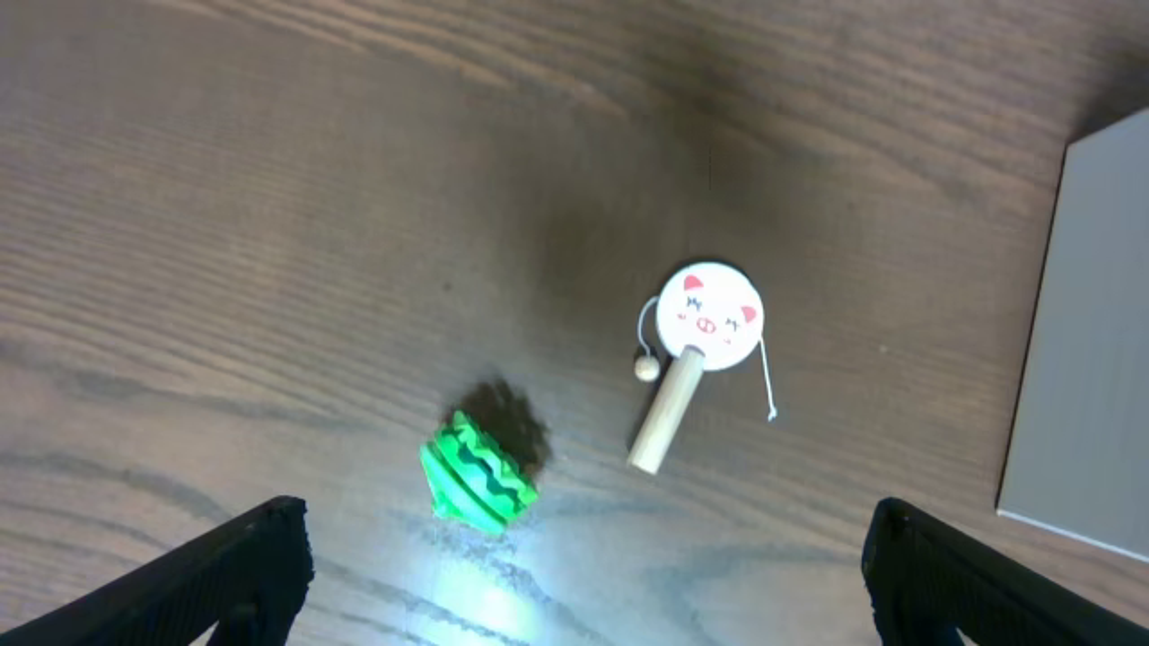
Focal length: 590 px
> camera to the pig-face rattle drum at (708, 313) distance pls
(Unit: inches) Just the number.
10.8
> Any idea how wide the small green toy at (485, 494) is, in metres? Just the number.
0.046
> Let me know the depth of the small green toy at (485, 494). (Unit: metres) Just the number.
0.228
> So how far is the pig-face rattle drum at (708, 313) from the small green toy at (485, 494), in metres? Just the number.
0.129
